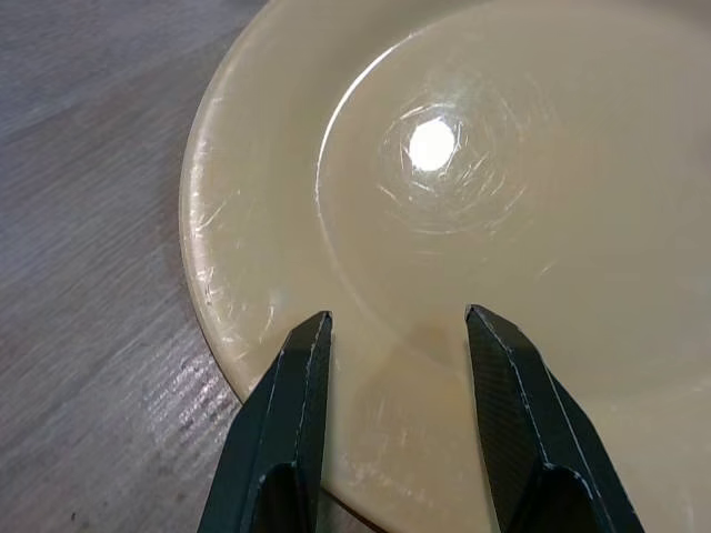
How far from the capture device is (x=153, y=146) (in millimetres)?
151

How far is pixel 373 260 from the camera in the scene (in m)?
0.120

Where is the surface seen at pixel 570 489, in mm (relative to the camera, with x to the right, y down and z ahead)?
(31, 33, 66)

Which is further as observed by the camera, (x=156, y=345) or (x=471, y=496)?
(x=156, y=345)

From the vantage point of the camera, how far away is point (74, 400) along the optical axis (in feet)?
0.362

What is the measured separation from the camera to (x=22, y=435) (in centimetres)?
10.6

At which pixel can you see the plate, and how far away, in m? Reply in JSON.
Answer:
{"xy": [467, 167], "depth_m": 0.130}

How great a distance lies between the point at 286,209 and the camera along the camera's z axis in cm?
12.2

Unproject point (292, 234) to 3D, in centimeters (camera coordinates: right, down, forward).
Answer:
(-1.7, -0.8, 11.9)

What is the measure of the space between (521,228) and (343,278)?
0.164 feet

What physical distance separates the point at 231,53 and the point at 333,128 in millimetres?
36

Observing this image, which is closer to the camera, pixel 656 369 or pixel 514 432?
pixel 514 432

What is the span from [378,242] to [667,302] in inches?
2.89

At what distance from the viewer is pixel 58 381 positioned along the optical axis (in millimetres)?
112

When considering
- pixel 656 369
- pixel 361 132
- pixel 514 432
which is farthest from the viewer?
pixel 361 132

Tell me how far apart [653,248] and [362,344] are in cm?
8.0

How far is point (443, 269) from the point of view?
4.67 inches

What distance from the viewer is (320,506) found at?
9.3cm
